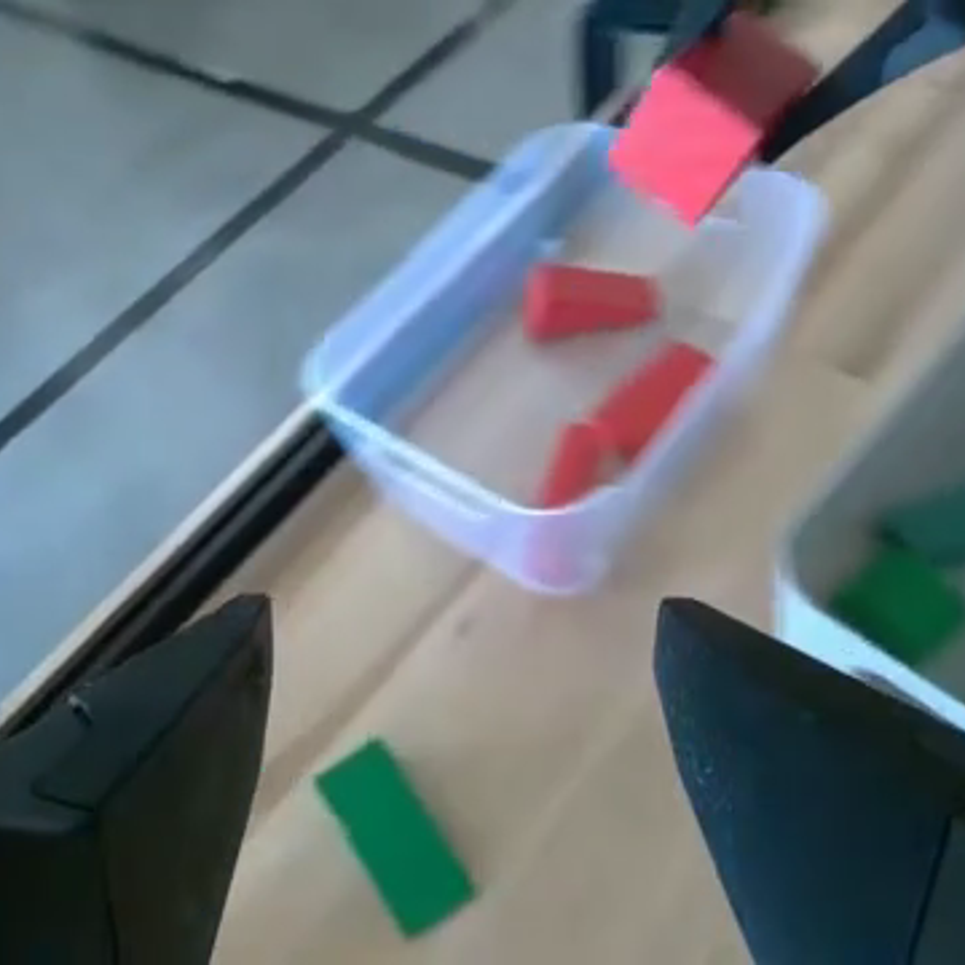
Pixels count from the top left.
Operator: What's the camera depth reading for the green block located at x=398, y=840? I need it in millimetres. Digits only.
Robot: 323
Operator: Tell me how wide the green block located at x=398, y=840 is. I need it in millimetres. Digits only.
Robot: 31
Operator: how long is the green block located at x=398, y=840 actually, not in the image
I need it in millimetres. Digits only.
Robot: 68
